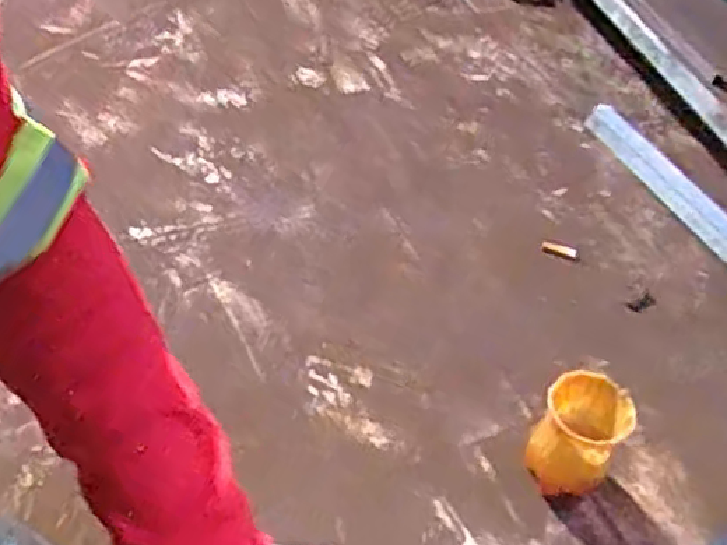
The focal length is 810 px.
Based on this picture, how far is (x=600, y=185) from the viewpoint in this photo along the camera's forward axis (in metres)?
0.868

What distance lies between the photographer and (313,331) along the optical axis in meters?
0.676

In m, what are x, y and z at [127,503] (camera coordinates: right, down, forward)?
(-0.120, 0.118, 0.414)

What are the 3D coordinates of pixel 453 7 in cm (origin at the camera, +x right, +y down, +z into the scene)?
(13.2, -38.9, 118.3)

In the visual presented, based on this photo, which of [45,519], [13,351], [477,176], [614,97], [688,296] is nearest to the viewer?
[13,351]

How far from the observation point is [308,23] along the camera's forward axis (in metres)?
1.041

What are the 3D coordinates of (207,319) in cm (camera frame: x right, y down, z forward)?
(-12.9, 3.9, 67.1)

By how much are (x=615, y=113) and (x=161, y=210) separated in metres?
0.537

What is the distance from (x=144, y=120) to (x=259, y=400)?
0.375 metres

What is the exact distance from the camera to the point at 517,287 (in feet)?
2.465

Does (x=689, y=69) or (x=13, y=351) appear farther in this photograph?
(x=689, y=69)

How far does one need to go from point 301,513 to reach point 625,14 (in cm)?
72.3

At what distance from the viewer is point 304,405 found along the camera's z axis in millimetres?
623

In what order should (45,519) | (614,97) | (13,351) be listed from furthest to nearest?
(614,97)
(45,519)
(13,351)

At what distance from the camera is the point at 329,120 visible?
35.62 inches

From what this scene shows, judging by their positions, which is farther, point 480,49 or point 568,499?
point 480,49

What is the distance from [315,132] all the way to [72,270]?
0.515 metres

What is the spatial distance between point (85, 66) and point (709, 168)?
28.23 inches

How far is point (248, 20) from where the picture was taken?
1.057 m

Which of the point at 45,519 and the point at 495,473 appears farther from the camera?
the point at 495,473

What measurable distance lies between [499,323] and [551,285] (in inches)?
3.03

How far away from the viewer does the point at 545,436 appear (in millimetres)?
558

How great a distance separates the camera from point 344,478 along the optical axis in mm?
587
